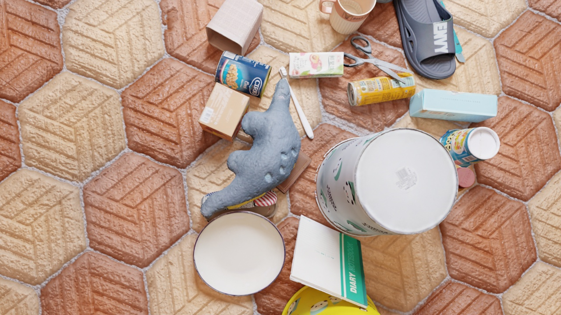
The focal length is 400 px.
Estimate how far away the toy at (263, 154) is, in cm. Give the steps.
Opposite edges: (283, 78), (221, 211)
Physical size ≈ 30.6 cm
Size in the image = √((283 − 221)² + (211 − 78)²) = 147 px
Distance from the camera = focal length × physical size / size in the image = 400 × 30.6 / 147 = 83.3 cm
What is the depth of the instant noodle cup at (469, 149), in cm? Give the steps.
Opposite edges: (439, 141), (499, 141)
Physical size ≈ 13.4 cm
Size in the image = 499 − 439 = 60 px
Distance from the camera = focal length × physical size / size in the image = 400 × 13.4 / 60 = 89.3 cm
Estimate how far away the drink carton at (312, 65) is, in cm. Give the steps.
Opposite edges: (289, 65), (343, 64)
Physical size ≈ 12.3 cm
Size in the image = √((343 − 289)² + (65 − 64)²) = 54 px
Distance from the camera = focal length × physical size / size in the image = 400 × 12.3 / 54 = 91.1 cm
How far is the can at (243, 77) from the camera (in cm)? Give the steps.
Opposite edges: (217, 64), (267, 82)
Physical size ≈ 11.6 cm
Size in the image = √((267 − 217)² + (82 − 64)²) = 53 px
Distance from the camera = focal length × physical size / size in the image = 400 × 11.6 / 53 = 87.5 cm
